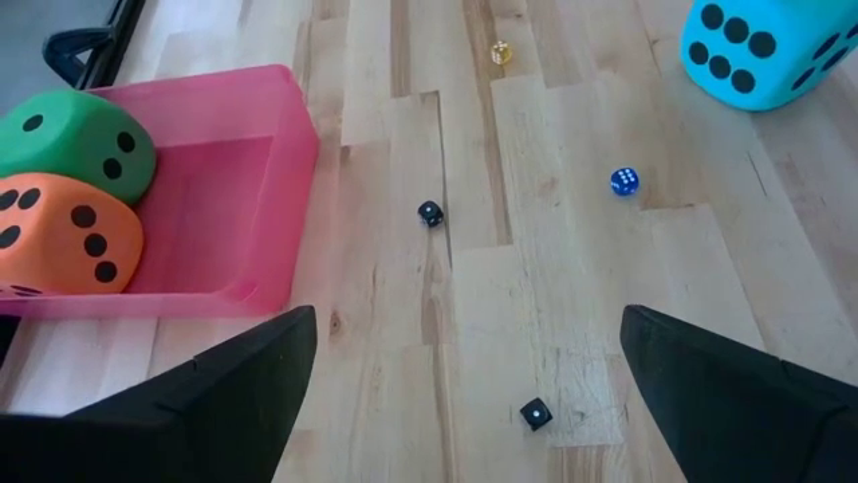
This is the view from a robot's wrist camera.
The fingertips will meet the bright green die near (x=70, y=136) after a gripper-frame move of 28 cm to the left, 2 cm up and 23 cm forward.
Ignoring sideways offset, the orange die near (x=70, y=228) is ahead of the fingertips along the gripper's axis by 19 cm.
Horizontally, the orange die near (x=70, y=228) is offset from the gripper to the left.
